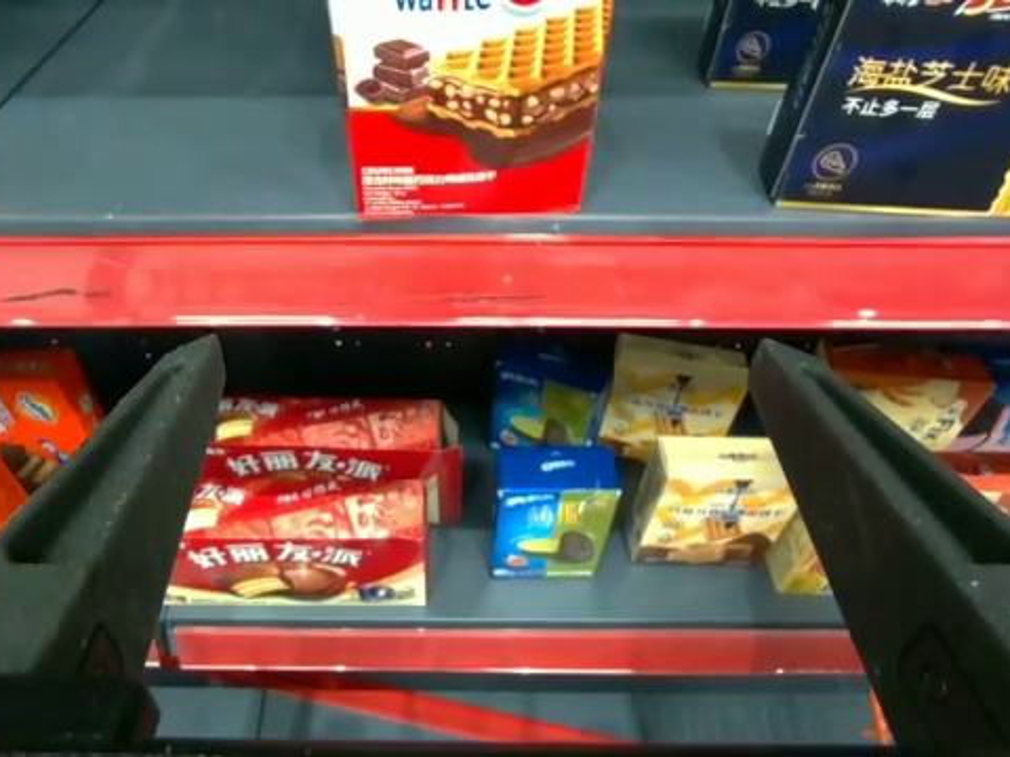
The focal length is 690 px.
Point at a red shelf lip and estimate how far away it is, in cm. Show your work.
Position in the image: (405, 282)
Edges: (513, 237), (513, 326)
Size in the image = 326 − 237 = 89 px
True size ≈ 3.4 cm
Distance from the camera = focal length × true size / size in the image = 690 × 3.4 / 89 = 26.4 cm
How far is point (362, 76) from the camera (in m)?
0.219
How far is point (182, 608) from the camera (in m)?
0.552
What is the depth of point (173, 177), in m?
0.282
